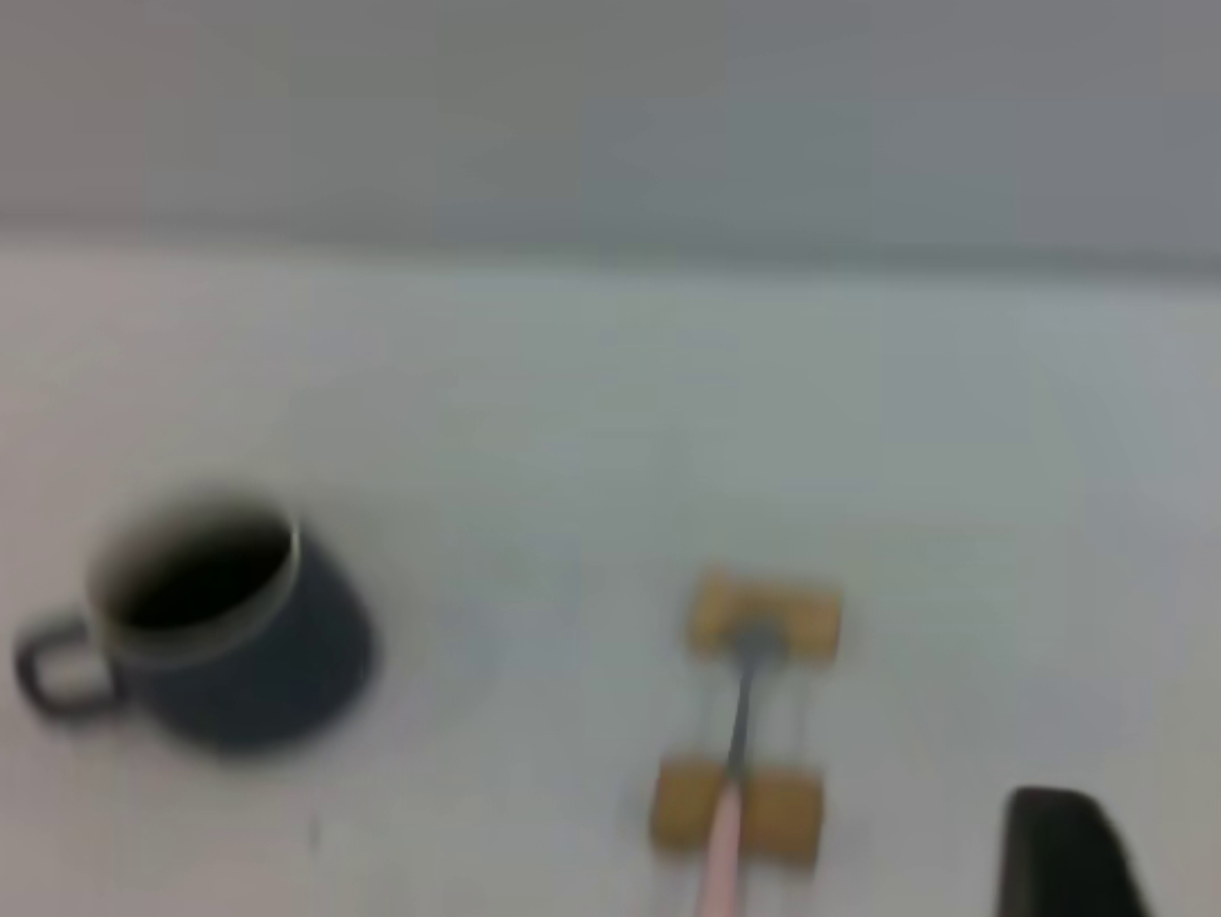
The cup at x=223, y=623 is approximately 10.7 centimeters in width.
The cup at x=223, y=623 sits 49.9 centimeters from the camera.
